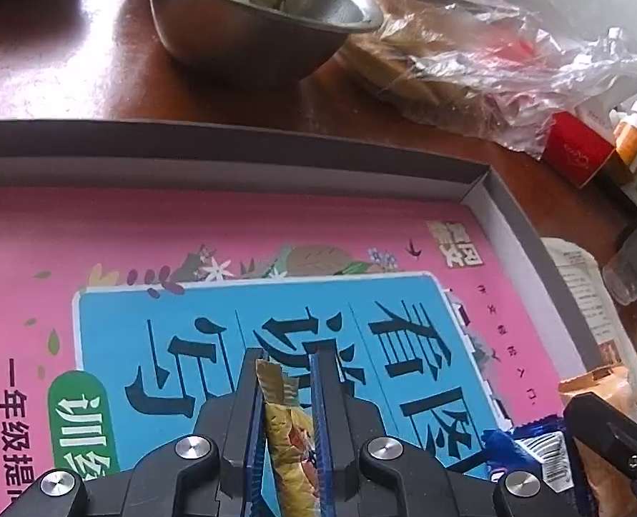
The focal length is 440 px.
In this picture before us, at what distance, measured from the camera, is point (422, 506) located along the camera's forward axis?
0.210ft

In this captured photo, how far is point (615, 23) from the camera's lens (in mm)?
679

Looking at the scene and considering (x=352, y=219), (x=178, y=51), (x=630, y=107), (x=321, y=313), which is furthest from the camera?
(x=630, y=107)

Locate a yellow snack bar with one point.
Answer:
(311, 488)

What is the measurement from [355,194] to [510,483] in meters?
0.180

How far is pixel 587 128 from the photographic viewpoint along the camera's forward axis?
387mm

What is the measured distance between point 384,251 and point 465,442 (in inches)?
3.89

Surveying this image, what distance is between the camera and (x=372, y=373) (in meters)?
0.172

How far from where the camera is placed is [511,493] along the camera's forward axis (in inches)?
2.61

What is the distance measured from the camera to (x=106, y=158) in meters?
0.160

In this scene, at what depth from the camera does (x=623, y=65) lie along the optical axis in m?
0.228

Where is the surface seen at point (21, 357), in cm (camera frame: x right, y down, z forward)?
(-9.4, 3.2, 11.6)

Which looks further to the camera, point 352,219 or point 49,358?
point 352,219

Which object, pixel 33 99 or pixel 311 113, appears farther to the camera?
pixel 311 113

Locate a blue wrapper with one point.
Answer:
[532, 449]

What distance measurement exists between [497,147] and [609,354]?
0.715ft

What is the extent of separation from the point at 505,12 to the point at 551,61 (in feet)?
0.231

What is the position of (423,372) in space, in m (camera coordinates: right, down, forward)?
(0.046, 0.049, 0.183)

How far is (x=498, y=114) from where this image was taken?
1.128 feet
